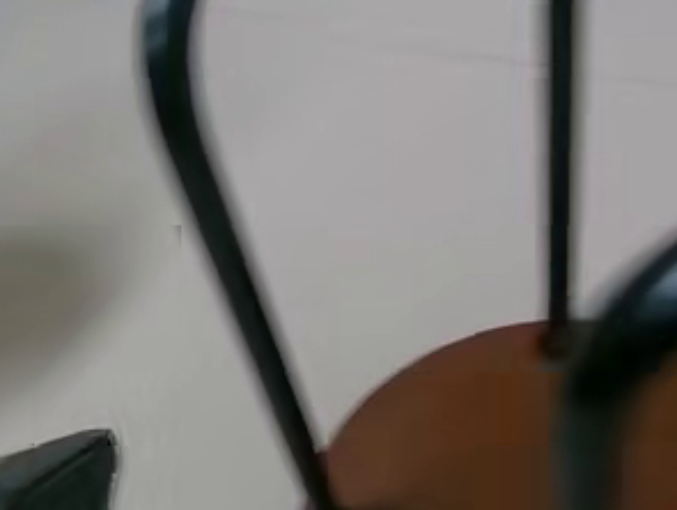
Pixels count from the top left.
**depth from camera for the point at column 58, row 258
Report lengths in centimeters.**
Maybe 26.4 cm.

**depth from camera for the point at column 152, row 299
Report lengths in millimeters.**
245 mm, roughly.

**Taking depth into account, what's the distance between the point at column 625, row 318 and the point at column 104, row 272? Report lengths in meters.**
They're about 0.206 m apart.

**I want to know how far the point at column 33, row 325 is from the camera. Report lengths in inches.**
It's 9.7 in away.

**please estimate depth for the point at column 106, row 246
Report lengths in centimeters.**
Close to 26.3 cm.

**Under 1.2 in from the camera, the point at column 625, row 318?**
no

